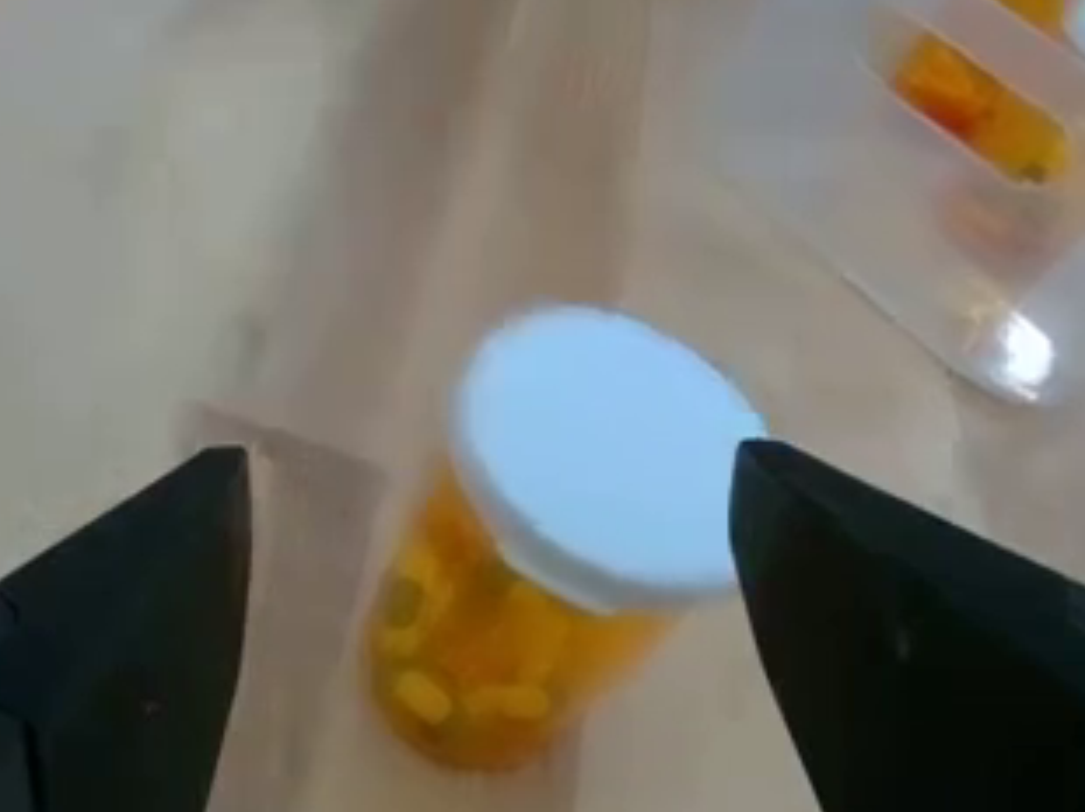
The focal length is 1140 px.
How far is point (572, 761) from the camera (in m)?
0.19
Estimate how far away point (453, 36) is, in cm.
33.9
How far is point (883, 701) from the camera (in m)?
0.08
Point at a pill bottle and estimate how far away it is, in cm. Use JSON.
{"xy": [558, 554], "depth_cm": 14.1}
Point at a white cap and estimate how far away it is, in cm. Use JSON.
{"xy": [607, 421], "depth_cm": 15.5}
